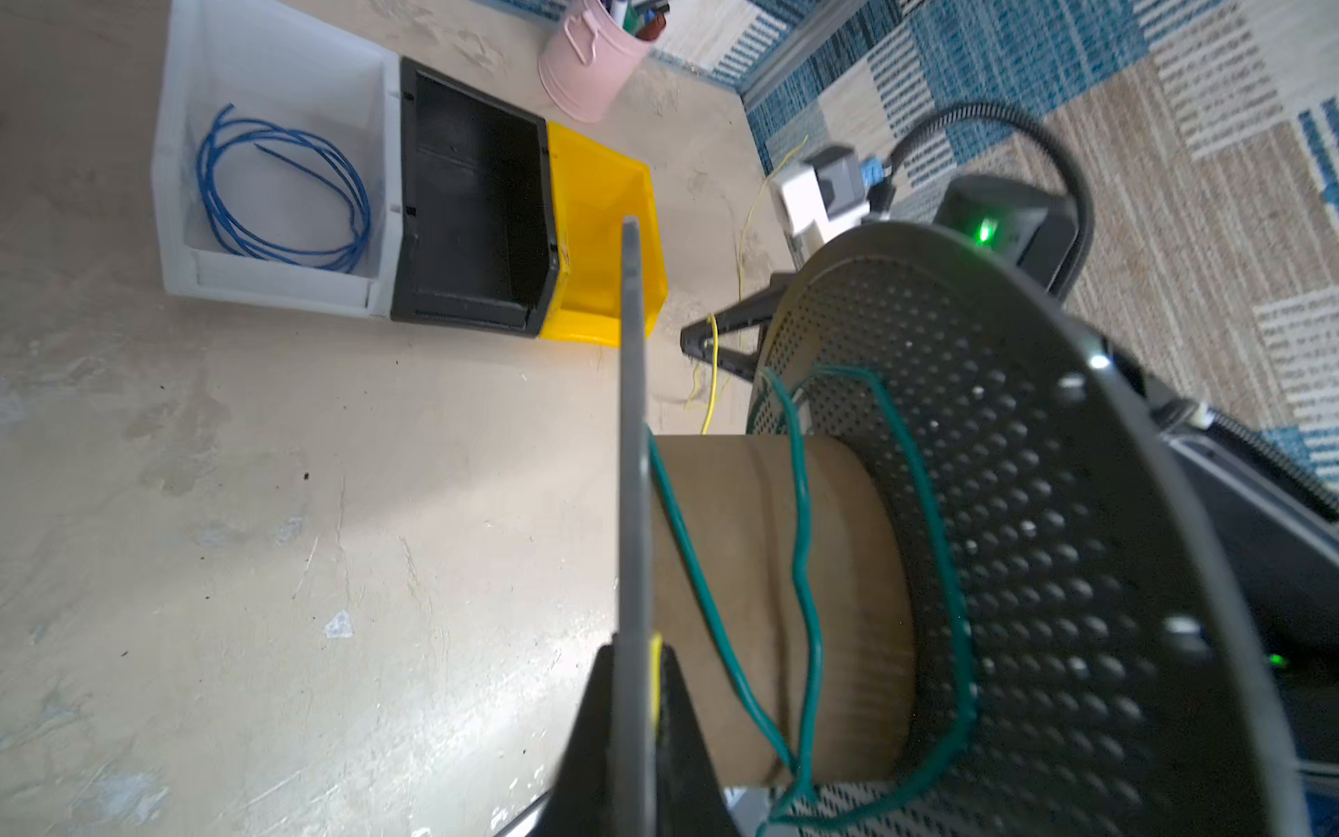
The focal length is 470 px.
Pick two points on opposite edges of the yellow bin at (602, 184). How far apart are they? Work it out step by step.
True size ≈ 18.3 cm
Opposite edges: (602, 344), (609, 150)
Size in the image = √((609 − 602)² + (344 − 150)²) = 194 px
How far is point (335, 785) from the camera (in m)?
0.298
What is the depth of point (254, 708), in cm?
28.4
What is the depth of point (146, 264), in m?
0.299
